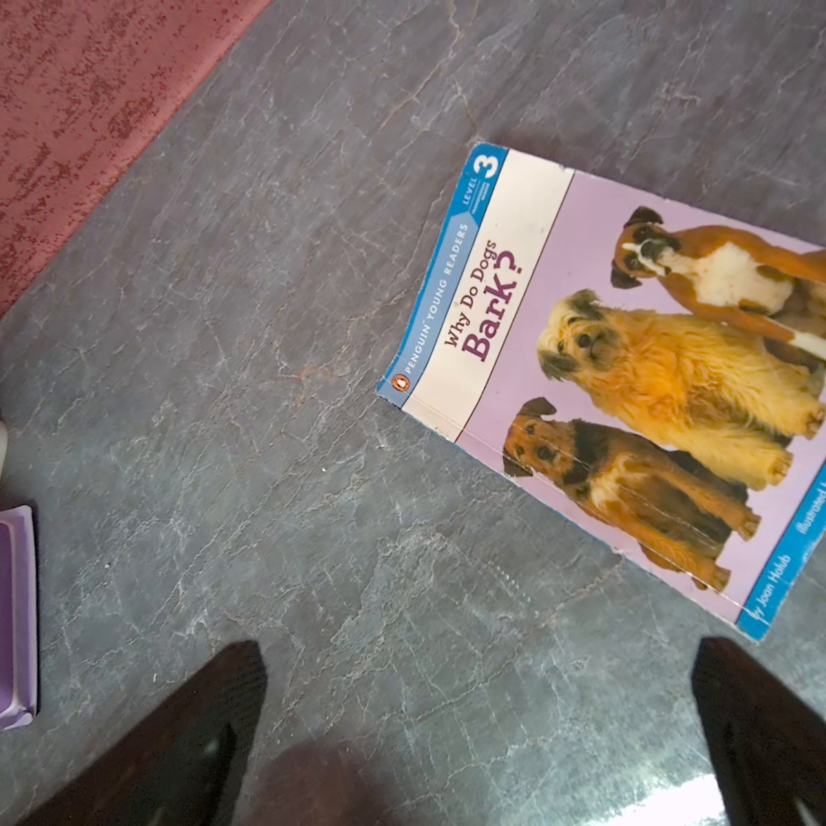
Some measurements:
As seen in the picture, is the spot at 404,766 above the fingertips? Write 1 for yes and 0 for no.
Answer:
0
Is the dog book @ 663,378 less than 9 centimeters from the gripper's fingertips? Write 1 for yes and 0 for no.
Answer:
0
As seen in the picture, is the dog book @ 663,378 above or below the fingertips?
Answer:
above
